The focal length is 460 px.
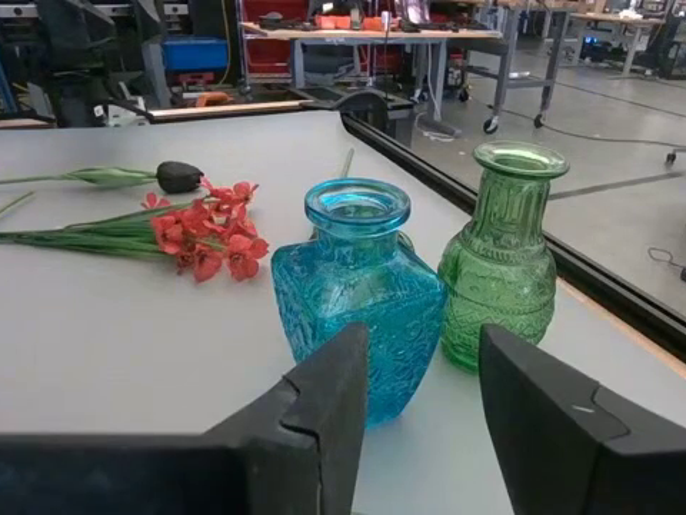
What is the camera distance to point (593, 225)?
2.487m

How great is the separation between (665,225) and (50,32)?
2.939 metres

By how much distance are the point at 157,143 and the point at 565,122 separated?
4417mm

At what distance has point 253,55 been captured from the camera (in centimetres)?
405.3

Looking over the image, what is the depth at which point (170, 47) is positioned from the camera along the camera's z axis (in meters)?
3.813

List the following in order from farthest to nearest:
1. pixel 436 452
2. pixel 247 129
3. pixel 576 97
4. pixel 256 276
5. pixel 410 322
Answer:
pixel 576 97, pixel 247 129, pixel 256 276, pixel 436 452, pixel 410 322

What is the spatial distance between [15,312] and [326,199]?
0.270 metres

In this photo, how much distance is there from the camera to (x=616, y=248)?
7.460ft

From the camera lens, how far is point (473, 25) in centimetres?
365.9

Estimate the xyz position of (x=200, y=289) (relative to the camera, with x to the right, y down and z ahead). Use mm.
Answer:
(-109, 25, 369)

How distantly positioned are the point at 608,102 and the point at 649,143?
4.522ft

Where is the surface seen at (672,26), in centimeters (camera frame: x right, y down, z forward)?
(392.0, -275.3, 514.0)

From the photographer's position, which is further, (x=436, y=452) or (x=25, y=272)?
(x=25, y=272)

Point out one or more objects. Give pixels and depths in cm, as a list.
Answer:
- blue vase [358, 298]: 19.4 cm

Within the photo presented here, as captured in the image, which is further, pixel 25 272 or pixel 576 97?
pixel 576 97

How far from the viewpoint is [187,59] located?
3.896 meters

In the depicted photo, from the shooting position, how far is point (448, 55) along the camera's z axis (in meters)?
4.123

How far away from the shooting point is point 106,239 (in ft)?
1.348
